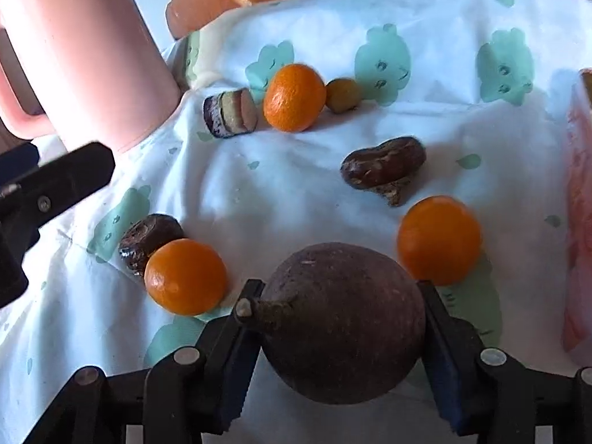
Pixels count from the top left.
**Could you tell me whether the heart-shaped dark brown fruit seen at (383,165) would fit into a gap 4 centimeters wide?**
yes

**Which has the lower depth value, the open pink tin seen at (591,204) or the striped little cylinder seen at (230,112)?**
the open pink tin

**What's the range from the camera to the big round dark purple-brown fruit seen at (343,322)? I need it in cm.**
8 centimeters

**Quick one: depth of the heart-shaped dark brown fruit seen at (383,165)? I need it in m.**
0.16 meters

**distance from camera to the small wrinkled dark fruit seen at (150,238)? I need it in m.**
0.16 meters

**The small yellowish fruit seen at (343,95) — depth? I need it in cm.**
24 centimeters

